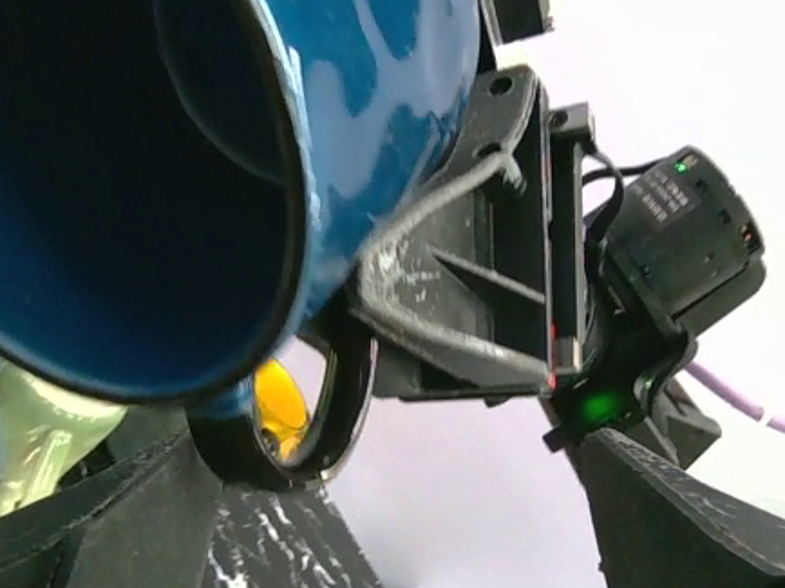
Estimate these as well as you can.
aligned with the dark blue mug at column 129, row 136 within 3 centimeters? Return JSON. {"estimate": false}
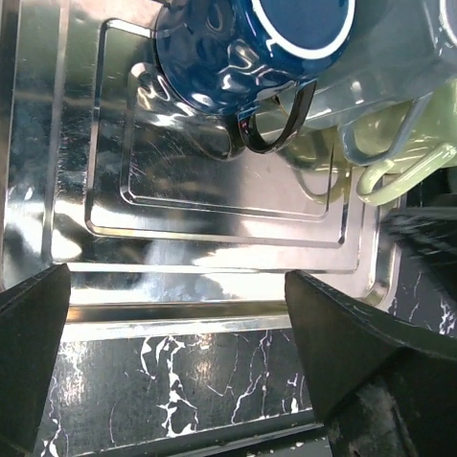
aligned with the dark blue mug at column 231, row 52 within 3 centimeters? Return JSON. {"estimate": false}
